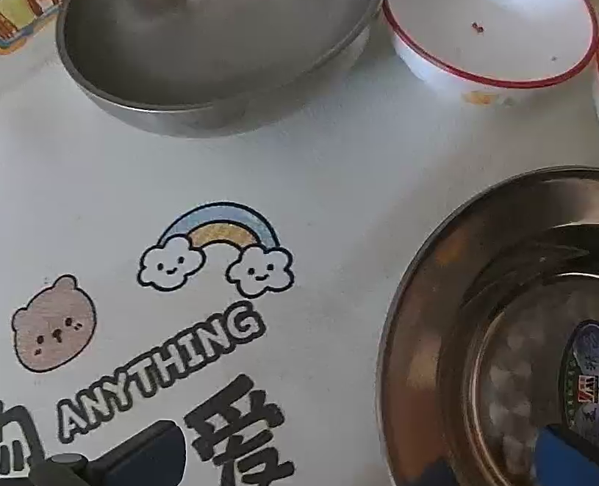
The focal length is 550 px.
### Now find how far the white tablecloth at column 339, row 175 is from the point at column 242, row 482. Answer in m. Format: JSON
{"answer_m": 0.122}

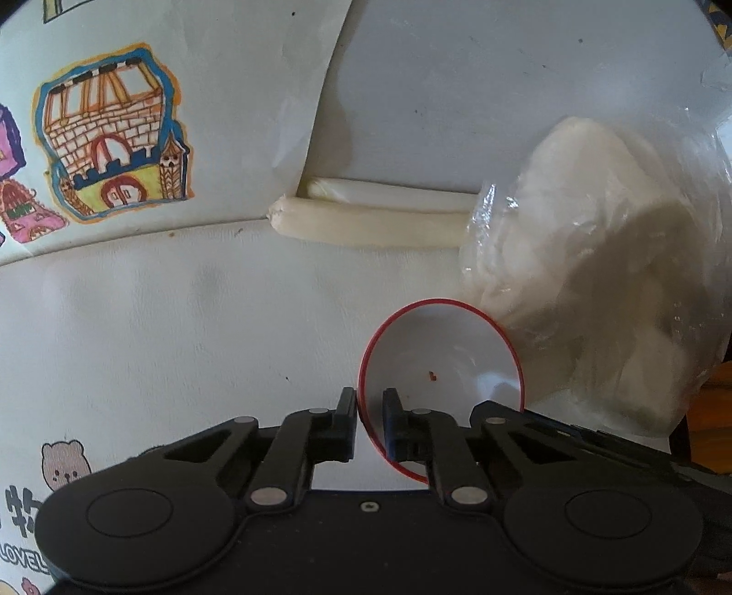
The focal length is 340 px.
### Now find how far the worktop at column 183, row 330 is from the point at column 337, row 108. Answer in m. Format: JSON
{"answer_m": 0.139}

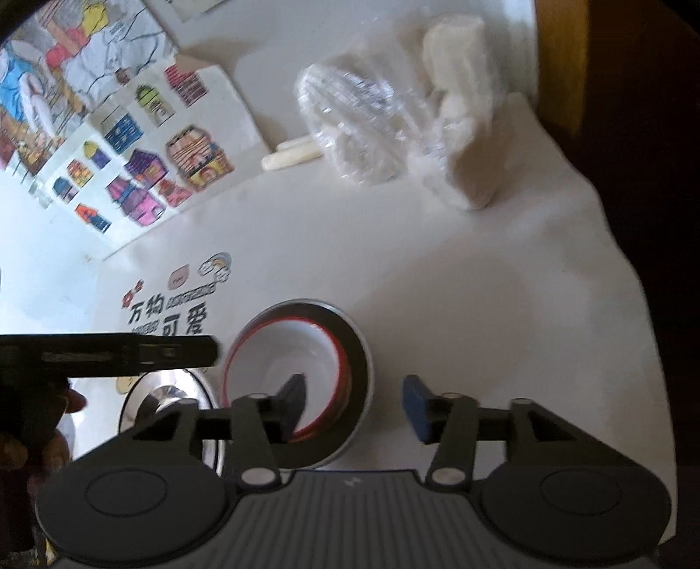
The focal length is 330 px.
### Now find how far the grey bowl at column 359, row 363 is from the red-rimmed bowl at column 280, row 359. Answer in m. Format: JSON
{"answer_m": 0.074}

